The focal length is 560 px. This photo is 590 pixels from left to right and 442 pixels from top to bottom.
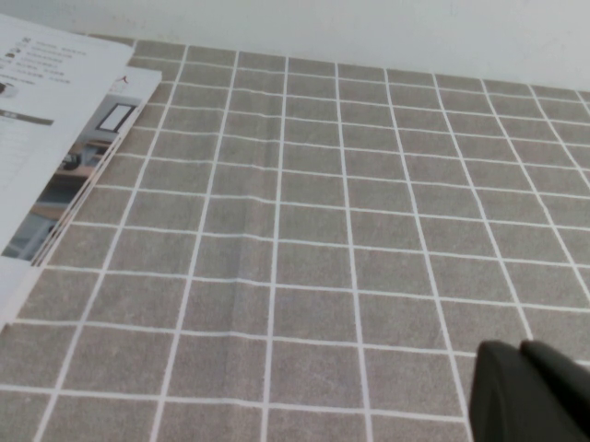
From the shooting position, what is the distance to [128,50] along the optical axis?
501 mm

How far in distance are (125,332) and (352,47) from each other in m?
0.376

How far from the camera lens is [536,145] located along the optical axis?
480mm

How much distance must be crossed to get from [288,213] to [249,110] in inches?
5.21

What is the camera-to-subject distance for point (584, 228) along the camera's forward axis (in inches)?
15.79

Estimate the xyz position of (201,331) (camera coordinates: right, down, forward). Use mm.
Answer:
(-48, 52, 295)

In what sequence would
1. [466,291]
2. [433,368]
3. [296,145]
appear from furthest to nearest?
[296,145]
[466,291]
[433,368]

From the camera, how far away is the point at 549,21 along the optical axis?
1.732 ft

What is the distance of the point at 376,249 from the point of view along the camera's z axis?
359 millimetres

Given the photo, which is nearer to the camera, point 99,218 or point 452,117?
point 99,218

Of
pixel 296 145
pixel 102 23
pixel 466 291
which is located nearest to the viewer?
pixel 466 291

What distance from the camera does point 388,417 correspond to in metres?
0.270

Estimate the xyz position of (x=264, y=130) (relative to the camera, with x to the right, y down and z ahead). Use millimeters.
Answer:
(-23, -83, 449)

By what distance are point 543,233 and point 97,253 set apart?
29.5cm

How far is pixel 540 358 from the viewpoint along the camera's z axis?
104 millimetres

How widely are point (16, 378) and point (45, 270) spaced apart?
6.9 cm

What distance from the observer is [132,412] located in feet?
0.843

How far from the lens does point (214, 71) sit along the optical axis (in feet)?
1.676

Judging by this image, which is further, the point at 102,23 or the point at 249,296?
the point at 102,23

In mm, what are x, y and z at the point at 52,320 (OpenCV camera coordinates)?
(-123, 45, 288)

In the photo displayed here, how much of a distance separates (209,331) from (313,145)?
7.83 inches

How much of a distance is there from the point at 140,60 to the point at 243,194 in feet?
0.686

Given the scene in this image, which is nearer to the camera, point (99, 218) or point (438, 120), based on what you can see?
point (99, 218)
